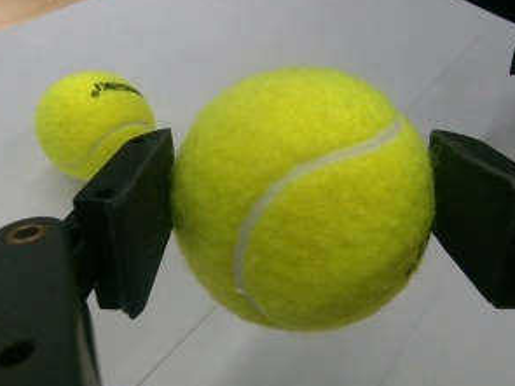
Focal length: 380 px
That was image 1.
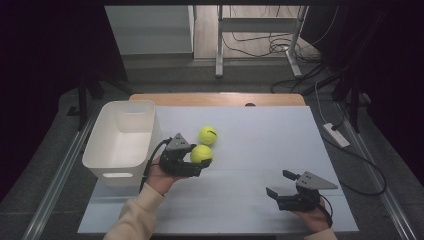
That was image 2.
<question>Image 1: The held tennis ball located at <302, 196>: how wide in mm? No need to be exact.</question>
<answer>65</answer>
